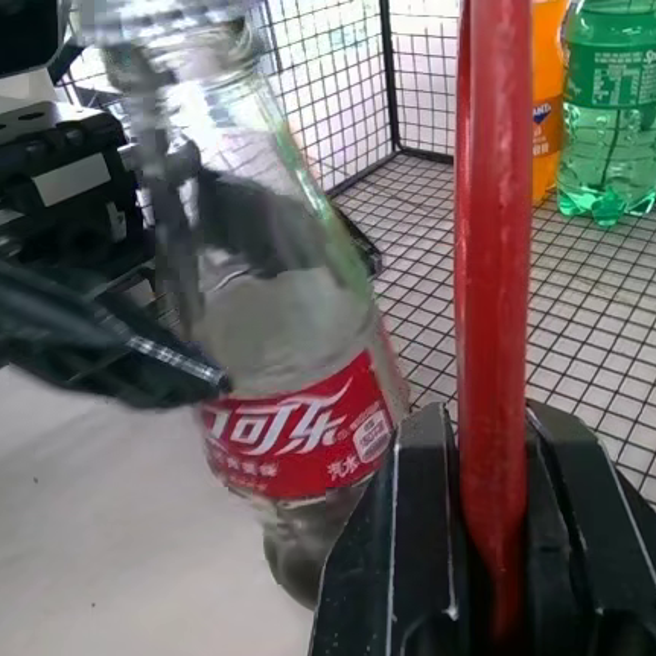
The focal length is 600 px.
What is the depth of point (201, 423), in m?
0.147
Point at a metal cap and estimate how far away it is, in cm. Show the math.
Position in the image: (107, 22)
Endpoints: (78, 23), (215, 23)
Apparent span = 215 - 78 = 137 px
Actual span ≈ 2.5 cm
Depth = focal length · actual span / apparent span = 600 · 2.5 / 137 = 10.9 cm
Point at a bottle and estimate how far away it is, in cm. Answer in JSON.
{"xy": [624, 41], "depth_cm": 29.7}
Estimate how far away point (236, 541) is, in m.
0.225
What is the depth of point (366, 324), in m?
0.146
